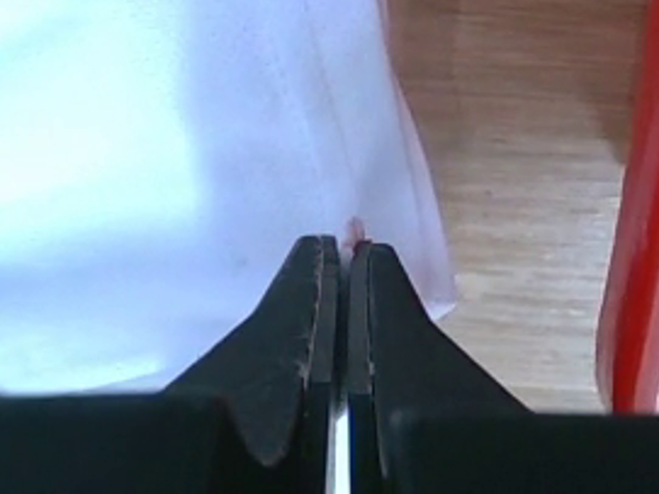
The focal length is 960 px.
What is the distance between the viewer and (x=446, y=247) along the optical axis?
0.175 metres

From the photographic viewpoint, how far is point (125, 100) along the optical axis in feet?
0.552

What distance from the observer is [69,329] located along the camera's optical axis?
0.614ft

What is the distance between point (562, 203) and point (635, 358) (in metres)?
0.077

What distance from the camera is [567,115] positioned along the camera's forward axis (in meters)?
0.166

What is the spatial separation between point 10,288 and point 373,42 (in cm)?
8.4

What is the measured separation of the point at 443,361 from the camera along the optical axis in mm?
95

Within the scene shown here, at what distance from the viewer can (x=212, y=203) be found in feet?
0.572

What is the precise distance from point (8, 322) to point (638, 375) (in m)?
0.129

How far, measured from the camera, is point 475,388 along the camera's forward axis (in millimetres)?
88

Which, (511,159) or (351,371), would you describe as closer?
(351,371)

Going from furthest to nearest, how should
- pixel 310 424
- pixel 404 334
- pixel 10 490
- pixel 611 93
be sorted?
pixel 611 93 > pixel 404 334 > pixel 310 424 > pixel 10 490

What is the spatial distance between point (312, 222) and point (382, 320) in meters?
0.070

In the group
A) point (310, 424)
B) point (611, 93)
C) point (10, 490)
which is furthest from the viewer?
point (611, 93)

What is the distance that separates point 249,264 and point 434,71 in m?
0.049

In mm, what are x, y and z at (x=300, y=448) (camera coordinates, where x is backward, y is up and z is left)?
(-68, -14, 2)

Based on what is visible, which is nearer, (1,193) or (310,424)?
(310,424)

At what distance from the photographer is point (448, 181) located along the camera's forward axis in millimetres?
172

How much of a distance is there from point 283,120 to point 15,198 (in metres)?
0.052

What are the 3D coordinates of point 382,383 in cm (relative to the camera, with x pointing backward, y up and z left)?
(-8.9, -1.2, -0.5)

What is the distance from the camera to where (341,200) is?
0.172 m

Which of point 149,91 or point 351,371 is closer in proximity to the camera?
point 351,371

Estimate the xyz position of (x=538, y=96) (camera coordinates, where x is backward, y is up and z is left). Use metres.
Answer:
(-0.165, 0.026, -0.037)
